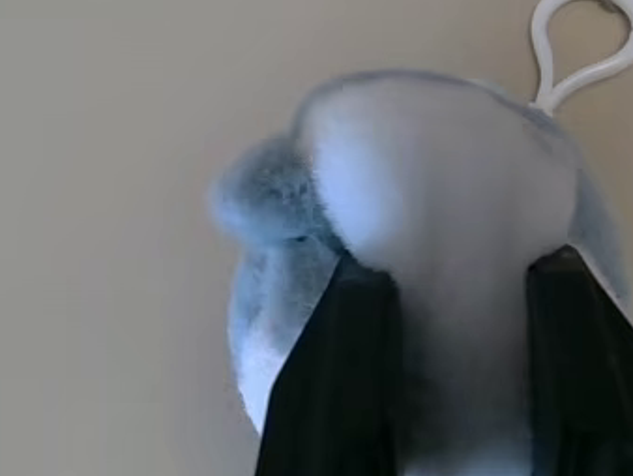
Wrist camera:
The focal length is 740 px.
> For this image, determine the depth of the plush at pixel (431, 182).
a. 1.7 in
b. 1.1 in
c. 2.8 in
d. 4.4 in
d. 4.4 in
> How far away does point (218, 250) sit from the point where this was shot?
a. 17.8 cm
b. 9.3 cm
a. 17.8 cm
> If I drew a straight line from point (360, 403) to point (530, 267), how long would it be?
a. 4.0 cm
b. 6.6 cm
a. 4.0 cm
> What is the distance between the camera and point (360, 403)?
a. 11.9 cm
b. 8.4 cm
b. 8.4 cm
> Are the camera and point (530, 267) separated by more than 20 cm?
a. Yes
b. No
b. No
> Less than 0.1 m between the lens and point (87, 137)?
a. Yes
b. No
b. No
